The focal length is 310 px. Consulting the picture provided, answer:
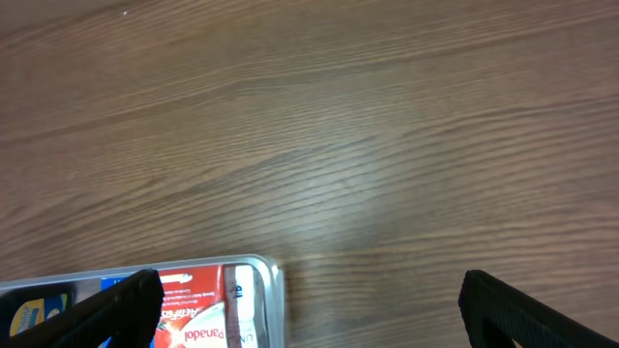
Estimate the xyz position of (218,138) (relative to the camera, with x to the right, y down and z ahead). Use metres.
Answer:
(-0.109, -0.042, 0.388)

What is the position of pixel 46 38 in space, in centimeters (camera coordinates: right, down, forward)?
(-36.8, -19.1, 44.1)

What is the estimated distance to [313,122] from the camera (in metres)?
0.377

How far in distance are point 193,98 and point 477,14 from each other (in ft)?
1.195

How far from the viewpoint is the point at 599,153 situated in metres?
0.335

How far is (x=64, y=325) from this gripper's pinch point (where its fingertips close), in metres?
0.058

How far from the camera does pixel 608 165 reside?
13.08 inches

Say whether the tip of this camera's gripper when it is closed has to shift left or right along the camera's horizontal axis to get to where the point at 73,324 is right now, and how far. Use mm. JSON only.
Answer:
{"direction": "left", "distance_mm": 47}

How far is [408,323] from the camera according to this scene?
330 millimetres

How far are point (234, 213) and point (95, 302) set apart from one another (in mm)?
302

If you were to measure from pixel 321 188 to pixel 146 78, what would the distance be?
0.901 feet

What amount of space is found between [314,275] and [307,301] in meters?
0.028

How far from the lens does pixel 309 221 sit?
35.9 cm

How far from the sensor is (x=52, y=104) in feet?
1.385

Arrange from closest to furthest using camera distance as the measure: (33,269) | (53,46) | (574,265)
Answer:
1. (574,265)
2. (33,269)
3. (53,46)

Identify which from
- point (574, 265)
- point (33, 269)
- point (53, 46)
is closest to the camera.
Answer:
point (574, 265)

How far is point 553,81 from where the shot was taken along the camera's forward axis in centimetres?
35.3

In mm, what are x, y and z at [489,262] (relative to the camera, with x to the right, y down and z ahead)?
(194, 95, 330)

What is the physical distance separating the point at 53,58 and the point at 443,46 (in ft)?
1.710

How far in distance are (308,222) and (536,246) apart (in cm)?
24.4

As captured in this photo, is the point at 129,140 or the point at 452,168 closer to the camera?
the point at 452,168

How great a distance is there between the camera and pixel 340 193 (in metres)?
0.360

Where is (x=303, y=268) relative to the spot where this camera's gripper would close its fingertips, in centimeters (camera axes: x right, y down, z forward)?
(-0.4, 7.2, 25.6)

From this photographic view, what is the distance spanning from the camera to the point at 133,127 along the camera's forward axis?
1.322 feet

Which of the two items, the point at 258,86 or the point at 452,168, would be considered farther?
the point at 258,86

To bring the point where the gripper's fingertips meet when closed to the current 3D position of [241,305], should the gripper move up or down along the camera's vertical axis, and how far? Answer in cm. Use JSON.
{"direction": "down", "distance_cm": 9.7}

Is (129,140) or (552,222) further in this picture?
(129,140)
